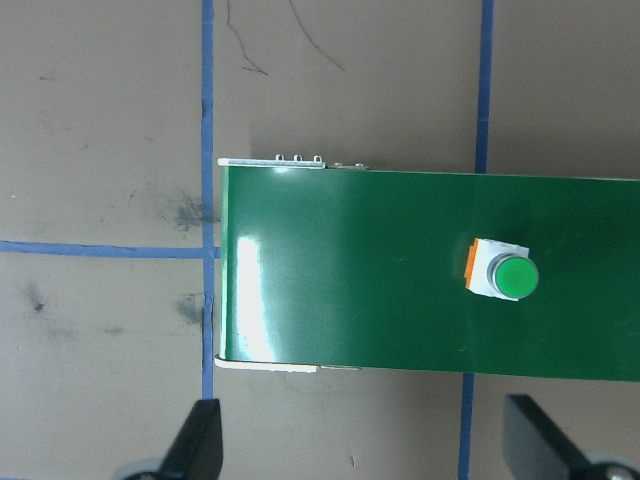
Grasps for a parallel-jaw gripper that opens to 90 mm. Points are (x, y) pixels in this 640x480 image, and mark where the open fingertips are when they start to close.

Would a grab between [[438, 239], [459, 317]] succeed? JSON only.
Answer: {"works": false, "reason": "misses"}

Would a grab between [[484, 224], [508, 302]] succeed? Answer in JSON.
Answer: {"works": true}

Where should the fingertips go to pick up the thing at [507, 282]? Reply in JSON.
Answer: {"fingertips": [[450, 257], [540, 281]]}

